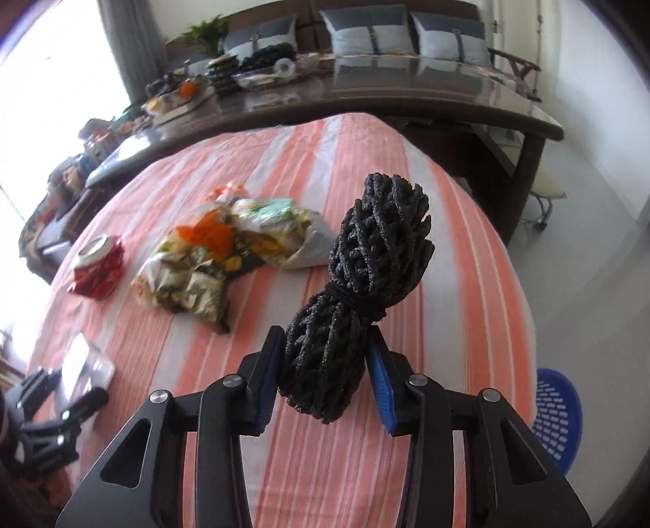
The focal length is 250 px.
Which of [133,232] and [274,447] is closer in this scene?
[274,447]

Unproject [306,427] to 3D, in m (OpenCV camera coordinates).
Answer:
(-0.010, 0.094, 0.127)

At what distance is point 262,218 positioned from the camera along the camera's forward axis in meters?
0.167

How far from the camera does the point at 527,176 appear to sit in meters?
0.431

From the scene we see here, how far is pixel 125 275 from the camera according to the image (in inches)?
8.94

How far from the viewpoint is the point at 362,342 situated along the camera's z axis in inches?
4.06

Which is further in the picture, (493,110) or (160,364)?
(493,110)

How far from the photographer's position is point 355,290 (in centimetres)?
10.8

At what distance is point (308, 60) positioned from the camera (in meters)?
0.480

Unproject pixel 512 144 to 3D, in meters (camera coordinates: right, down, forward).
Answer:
(0.627, -0.409, 0.572)

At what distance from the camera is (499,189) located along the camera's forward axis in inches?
21.99

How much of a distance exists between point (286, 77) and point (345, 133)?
14.56 inches

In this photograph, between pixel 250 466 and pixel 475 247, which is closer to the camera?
pixel 250 466

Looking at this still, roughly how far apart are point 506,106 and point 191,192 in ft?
1.998

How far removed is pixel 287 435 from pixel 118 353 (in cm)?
17.9

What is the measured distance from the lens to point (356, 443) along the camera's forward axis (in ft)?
0.379

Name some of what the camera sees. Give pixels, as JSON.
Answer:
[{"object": "blown-out window", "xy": [49, 81]}]

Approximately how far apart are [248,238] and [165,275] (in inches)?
2.92
